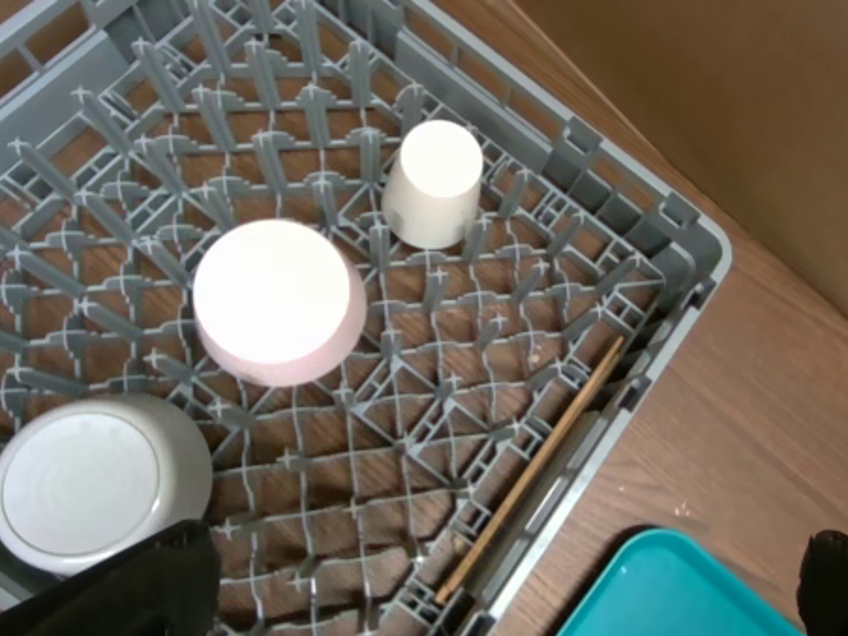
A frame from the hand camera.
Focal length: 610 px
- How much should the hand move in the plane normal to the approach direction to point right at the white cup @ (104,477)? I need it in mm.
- 237 mm to the left, then 155 mm down.
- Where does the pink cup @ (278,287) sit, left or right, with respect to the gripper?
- Left.
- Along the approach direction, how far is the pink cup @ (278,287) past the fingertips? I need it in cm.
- 30.3 cm.
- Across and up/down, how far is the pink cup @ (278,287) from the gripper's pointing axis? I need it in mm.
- 153 mm to the left, then 74 mm down.
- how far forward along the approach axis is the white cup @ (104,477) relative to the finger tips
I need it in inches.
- 8.2 in.
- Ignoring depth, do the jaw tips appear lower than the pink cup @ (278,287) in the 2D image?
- Yes.
